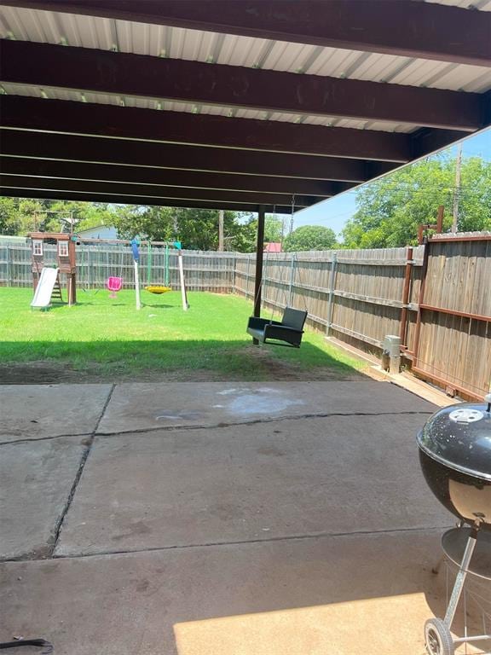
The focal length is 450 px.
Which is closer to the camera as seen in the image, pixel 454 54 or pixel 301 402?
pixel 454 54

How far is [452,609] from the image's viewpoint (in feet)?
5.67

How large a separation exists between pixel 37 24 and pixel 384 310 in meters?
6.17

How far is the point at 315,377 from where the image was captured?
646 centimetres

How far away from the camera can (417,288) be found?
660 cm

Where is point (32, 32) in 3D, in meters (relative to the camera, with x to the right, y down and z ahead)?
(-1.39, -1.92, 2.96)

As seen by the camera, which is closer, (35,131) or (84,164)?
(35,131)

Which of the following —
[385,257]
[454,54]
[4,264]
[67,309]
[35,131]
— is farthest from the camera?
[4,264]

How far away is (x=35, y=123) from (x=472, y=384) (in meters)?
5.28

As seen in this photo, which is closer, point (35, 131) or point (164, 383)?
point (35, 131)

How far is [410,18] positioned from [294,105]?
118 centimetres

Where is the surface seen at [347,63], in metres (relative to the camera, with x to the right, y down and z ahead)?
(0.74, -1.91, 3.28)

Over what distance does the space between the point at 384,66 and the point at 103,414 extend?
12.5 ft

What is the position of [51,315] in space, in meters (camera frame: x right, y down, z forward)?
(-4.91, -0.29, 11.48)

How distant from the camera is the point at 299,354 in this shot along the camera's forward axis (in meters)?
8.13

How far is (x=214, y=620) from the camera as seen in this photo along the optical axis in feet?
6.22

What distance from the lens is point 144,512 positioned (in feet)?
8.83

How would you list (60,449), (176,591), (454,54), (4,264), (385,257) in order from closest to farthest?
(176,591) < (454,54) < (60,449) < (385,257) < (4,264)

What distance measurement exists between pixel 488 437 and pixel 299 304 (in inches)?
400

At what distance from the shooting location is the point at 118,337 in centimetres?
893

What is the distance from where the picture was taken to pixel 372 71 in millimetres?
3381

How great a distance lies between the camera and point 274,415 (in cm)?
452

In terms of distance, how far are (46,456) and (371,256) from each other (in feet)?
20.6
